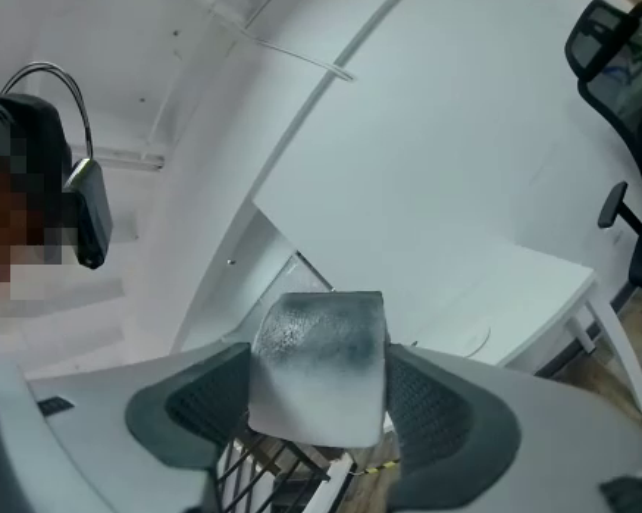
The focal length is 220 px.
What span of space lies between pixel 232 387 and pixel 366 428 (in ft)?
0.218

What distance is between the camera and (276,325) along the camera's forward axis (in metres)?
0.111

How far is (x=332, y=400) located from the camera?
99 mm

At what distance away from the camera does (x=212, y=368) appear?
3.24 inches

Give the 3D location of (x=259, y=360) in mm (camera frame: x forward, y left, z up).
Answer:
(108, 32, -54)

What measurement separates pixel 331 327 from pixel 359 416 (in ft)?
0.151

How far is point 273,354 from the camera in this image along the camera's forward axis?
0.354 feet

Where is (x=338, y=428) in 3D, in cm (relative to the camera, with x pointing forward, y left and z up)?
(9.5, -0.8, -8.4)

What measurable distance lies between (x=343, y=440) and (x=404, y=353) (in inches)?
2.11

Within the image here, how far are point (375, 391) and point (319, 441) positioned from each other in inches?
1.54

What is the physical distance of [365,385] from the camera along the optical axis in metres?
0.099

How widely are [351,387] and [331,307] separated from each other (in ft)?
0.132

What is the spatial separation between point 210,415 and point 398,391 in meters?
0.083

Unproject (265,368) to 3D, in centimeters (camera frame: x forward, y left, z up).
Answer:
(10.7, 2.8, -5.8)

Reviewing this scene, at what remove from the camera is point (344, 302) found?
0.112m

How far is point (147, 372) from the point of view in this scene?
67 millimetres

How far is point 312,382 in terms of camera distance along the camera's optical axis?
103 millimetres

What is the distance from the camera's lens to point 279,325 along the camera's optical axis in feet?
0.364

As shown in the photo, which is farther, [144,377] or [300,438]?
[300,438]
